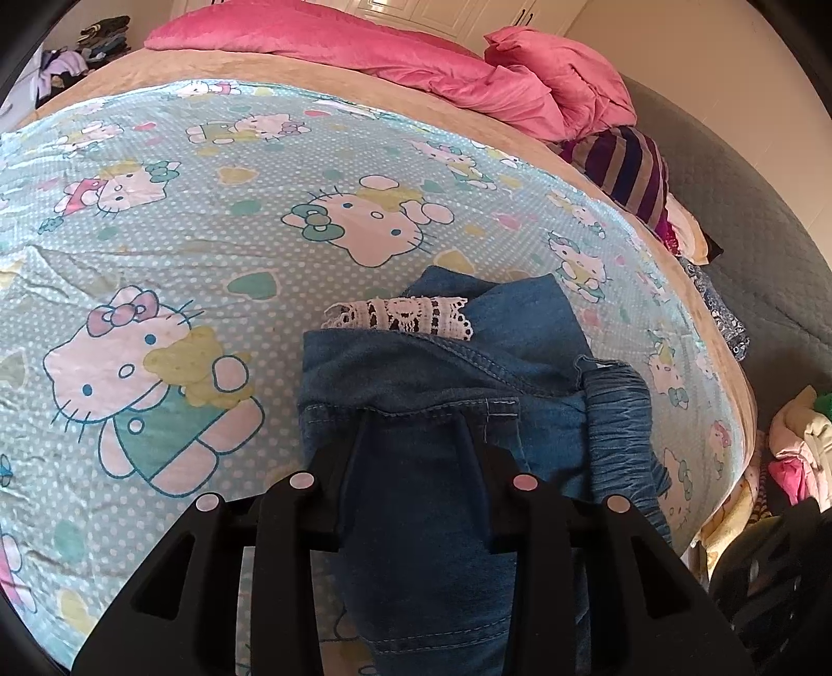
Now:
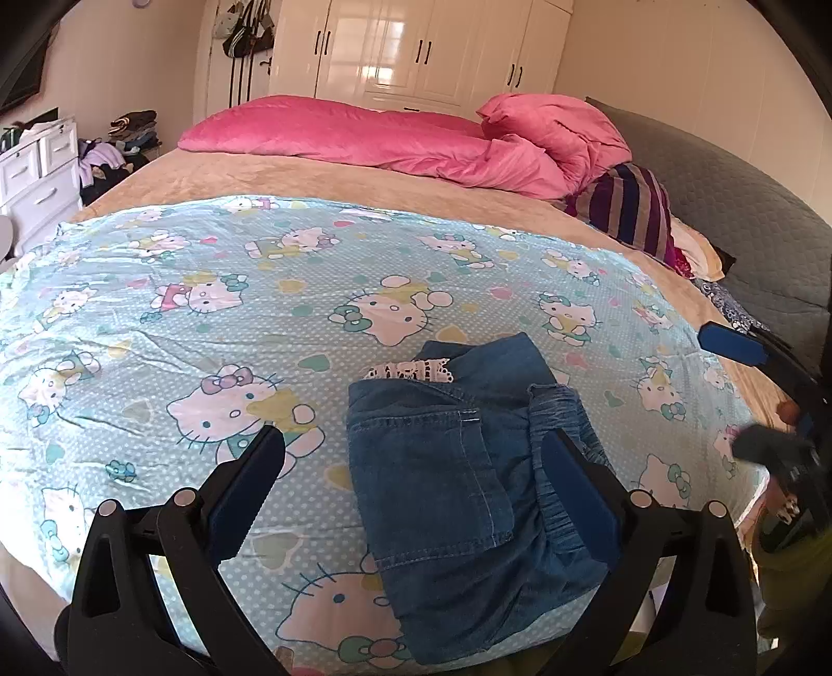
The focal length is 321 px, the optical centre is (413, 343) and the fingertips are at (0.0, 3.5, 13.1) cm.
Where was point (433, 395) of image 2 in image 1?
[449, 364]
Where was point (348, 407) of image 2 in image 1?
[303, 368]
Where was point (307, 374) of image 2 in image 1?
[240, 303]
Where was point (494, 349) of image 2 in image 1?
[521, 293]
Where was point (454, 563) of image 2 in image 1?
[487, 650]
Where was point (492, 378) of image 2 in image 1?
[521, 335]
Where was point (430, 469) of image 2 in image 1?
[449, 498]
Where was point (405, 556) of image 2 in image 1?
[416, 640]
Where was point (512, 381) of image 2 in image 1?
[543, 342]
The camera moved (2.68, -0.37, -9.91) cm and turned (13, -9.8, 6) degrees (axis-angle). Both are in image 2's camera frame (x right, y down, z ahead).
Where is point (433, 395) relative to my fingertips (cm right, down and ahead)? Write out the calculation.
In image 1: (449, 364)
Lens distortion: small
Corrected for the turn = (449, 364) rotated by (-13, 9.8, -6) degrees = (515, 434)
Disparity in x = 515 − 433 = 82 px
Pixels from centre = 515 − 413 = 102 px
Depth = (focal length × move right − pixels from centre × move ahead) ÷ disparity = (321 × 2.68 − 102 × (-9.91)) ÷ 82 = (860.28 − (-1010.82)) ÷ 82 = 1871.1 ÷ 82 = 22.8 cm
Right of the camera = (x − centre x) × depth ÷ focal length = (433 − 413) × 22.8 ÷ 321 = 1.4 cm
Down from the camera = (y − centre y) × depth ÷ focal length = (395 − 343) × 22.8 ÷ 321 = 3.7 cm
Offset = (right, down, depth) − fingertips = (1.4, 3.7, 22.8) − (0.0, 3.5, 13.1) = (1.4, 0.2, 9.7) cm
Would the fingertips close on that exact spot? no
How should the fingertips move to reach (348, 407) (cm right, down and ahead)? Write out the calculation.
In image 1: (303, 368)
Lens distortion: small
Corrected for the turn = (303, 368) rotated by (-13, 9.8, -6) degrees = (365, 450)
Disparity in y = 450 − 407 = 43 px
Pixels from centre = 450 − 343 = 107 px
Depth = (focal length × move down − pixels from centre × move ahead) ÷ disparity = (321 × (-0.37) − 107 × (-9.91)) ÷ 43 = (-118.77 − (-1060.37)) ÷ 43 = 941.6 ÷ 43 = 21.9 cm
Right of the camera ≈ -4.5 cm
Down from the camera ≈ 4.6 cm
Offset = (right, down, depth) − fingertips = (-4.5, 4.6, 21.9) − (0.0, 3.5, 13.1) = (-4.5, 1.1, 8.8) cm
Would the fingertips close on that exact spot? no
